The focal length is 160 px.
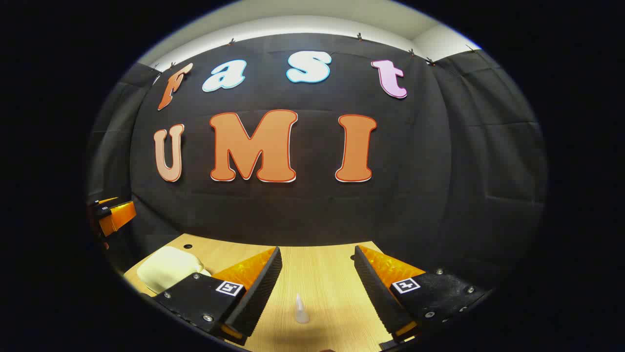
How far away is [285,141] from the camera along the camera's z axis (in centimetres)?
55.2

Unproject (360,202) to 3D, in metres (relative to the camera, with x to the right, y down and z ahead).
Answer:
(0.211, 0.112, 0.659)

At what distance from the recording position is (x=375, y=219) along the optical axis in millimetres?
695

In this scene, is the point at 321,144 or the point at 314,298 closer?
the point at 314,298

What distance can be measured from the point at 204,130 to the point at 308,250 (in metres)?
0.756

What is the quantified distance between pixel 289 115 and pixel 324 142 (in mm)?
176

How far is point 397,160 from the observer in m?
0.631

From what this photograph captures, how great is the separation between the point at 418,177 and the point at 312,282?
0.675m

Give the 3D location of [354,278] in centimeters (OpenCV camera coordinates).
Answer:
(15.1, 40.1, 44.1)

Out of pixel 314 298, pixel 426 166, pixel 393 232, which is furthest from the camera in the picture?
pixel 393 232

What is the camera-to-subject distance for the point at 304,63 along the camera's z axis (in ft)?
1.564

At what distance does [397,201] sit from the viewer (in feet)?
2.229

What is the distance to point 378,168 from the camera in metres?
0.628

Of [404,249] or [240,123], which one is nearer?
[240,123]

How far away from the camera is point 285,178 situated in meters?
0.588

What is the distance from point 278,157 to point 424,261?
0.931m

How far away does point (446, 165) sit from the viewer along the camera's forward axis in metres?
0.521

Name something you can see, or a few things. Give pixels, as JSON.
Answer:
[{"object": "suitcase", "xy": [168, 269]}]
